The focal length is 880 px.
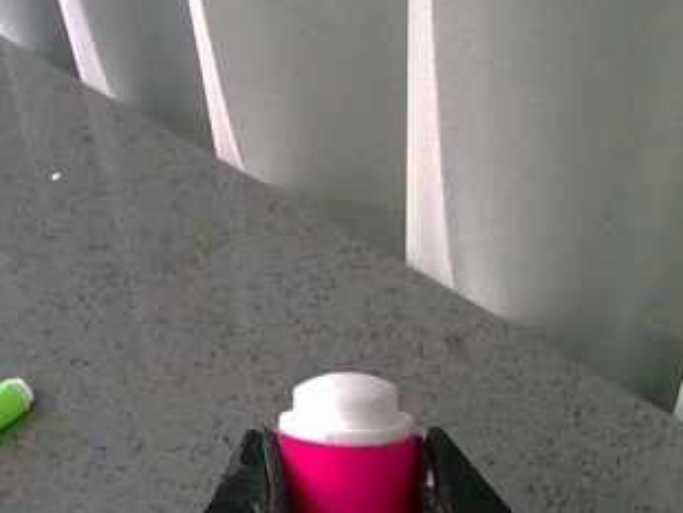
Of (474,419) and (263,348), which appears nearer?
(474,419)

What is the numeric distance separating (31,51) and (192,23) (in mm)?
225

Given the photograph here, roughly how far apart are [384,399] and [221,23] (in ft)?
1.209

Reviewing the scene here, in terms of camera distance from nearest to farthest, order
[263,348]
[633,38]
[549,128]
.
[633,38] → [549,128] → [263,348]

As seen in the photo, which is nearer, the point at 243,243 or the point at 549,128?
the point at 549,128

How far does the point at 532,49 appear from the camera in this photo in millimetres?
316

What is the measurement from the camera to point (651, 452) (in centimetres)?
33.2

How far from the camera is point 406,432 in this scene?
0.297ft

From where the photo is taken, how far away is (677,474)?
0.323 meters

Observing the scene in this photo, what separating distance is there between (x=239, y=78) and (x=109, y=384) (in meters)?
0.173

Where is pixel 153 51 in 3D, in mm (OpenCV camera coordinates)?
(-117, -127, 535)

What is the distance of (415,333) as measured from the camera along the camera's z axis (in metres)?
0.385

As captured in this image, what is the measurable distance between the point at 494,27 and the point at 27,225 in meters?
0.277

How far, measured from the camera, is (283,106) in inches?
17.59

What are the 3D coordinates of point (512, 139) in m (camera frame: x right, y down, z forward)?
(0.064, -0.044, 0.342)

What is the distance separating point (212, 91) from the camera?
47.1cm

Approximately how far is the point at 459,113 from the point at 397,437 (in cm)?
26.0

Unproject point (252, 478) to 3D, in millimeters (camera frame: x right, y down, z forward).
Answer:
(-9, 22, 86)

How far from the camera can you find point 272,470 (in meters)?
0.088

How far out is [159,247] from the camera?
0.438 metres

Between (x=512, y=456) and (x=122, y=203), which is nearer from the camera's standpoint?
(x=512, y=456)

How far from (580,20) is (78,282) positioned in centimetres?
25.6

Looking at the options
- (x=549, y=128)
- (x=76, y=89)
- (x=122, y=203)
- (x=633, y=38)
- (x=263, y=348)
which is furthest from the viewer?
(x=76, y=89)
